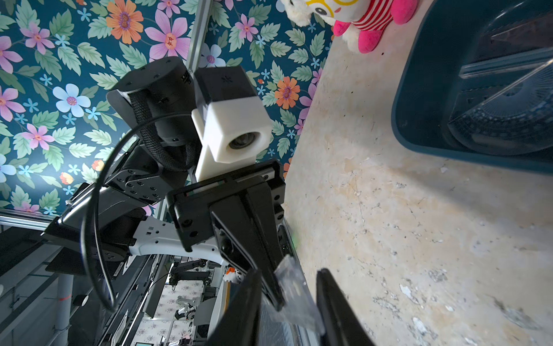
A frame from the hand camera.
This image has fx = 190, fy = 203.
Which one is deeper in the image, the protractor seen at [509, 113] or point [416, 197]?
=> It would be point [416, 197].
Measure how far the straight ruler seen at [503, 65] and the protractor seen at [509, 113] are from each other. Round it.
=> 5 centimetres
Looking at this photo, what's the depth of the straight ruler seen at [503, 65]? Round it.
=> Looks like 18 centimetres.
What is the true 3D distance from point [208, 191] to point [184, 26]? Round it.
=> 63 centimetres
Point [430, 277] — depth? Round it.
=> Roughly 19 centimetres from the viewpoint.
